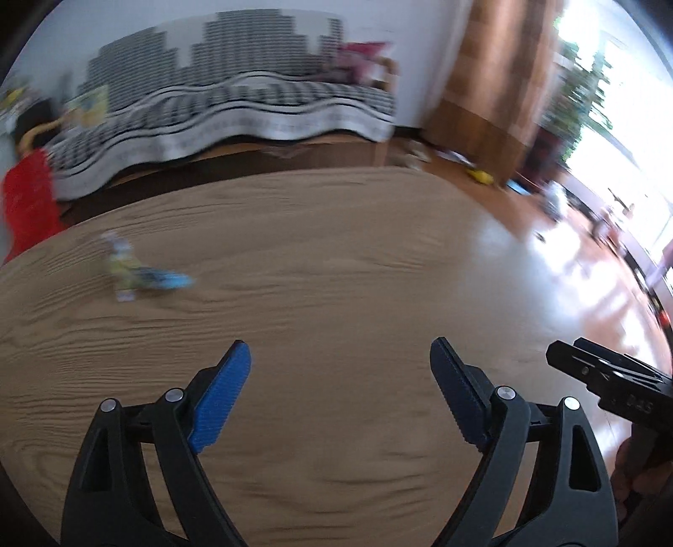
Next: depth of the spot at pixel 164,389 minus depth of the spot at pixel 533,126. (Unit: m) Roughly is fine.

-1.06 meters

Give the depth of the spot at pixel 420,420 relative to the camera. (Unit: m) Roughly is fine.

0.16 meters

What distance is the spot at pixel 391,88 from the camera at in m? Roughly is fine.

0.91 meters

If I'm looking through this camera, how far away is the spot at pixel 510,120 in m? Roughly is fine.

1.25 meters

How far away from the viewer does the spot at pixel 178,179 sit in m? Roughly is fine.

1.10 meters

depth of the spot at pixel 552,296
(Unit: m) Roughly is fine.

0.27 meters

